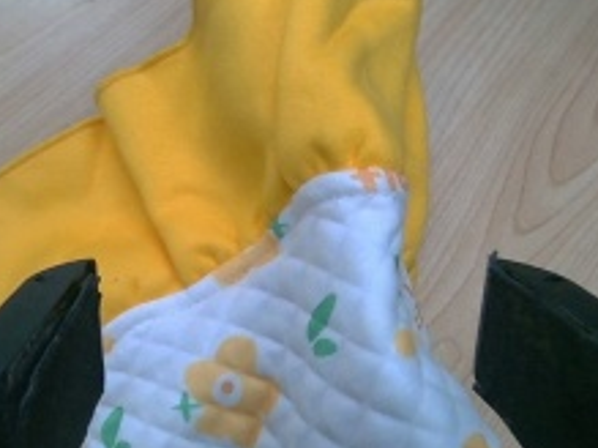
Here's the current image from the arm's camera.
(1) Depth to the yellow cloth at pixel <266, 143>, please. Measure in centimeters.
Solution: 16.3 centimetres
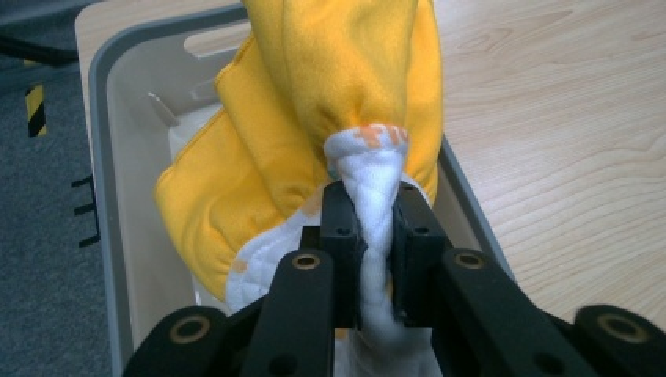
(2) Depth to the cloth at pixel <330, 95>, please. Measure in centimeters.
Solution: 8.7 centimetres
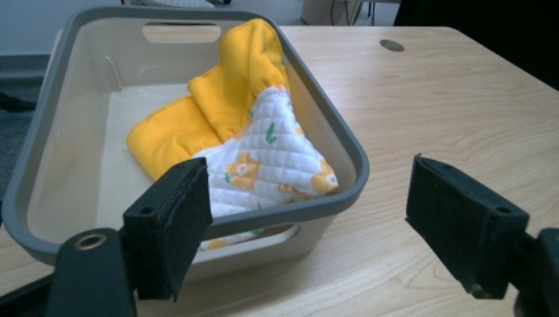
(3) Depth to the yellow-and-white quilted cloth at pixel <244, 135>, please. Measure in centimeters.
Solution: 23.5 centimetres
